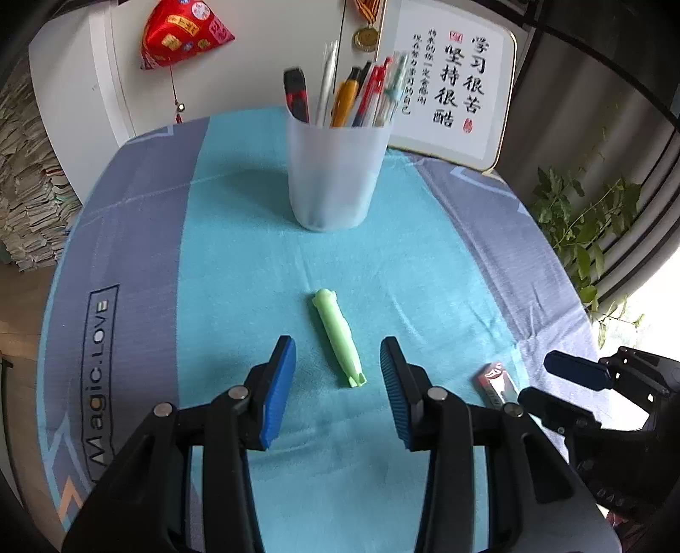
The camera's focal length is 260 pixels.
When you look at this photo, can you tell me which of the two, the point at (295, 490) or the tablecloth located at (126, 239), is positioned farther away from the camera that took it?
The tablecloth located at (126, 239) is farther.
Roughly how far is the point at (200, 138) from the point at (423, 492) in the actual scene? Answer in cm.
Estimated: 43.2 cm.
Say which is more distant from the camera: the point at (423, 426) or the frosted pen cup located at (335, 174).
The frosted pen cup located at (335, 174), by depth.
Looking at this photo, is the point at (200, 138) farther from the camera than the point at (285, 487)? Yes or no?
Yes.
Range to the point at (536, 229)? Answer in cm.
26.0 cm or so.
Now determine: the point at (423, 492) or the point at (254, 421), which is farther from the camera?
the point at (423, 492)
